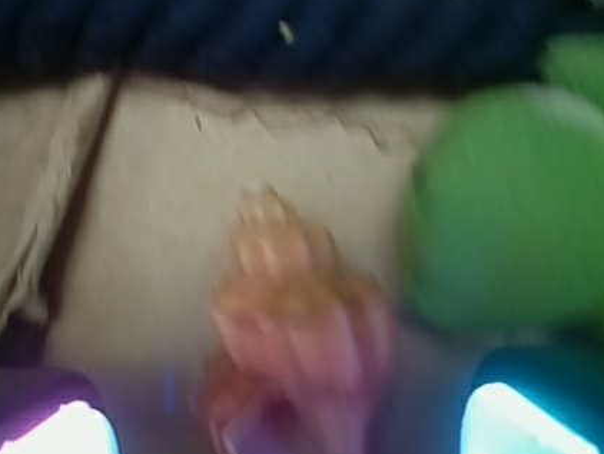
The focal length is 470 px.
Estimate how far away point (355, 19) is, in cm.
7.1
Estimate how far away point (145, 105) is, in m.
0.091
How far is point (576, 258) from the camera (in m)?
0.057
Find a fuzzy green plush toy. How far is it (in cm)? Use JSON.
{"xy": [577, 198], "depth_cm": 5.5}
